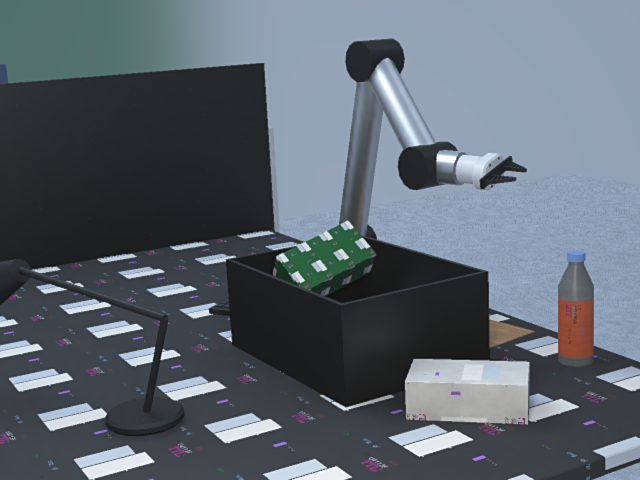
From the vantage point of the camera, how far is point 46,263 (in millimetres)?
2644

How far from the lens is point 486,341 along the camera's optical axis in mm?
1756

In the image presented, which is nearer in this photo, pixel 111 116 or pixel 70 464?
pixel 70 464

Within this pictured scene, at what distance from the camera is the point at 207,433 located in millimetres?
1548

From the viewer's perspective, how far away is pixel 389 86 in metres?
2.008

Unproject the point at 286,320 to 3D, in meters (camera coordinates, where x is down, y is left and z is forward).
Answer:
(0.138, 0.058, 1.745)

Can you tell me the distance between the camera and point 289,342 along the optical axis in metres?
1.748

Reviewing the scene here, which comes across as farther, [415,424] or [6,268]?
[6,268]

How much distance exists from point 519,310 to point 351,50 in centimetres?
272.0

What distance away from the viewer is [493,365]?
1.591m

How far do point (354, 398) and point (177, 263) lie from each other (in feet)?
3.581

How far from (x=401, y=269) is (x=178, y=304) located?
0.565 metres

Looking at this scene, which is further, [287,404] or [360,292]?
[360,292]

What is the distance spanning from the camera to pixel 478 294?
172.9 cm

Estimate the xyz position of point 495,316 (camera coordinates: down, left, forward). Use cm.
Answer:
(15.4, -35.3, 204.1)

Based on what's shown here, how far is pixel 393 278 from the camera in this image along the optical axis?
6.457 feet

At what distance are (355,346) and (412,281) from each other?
0.340m
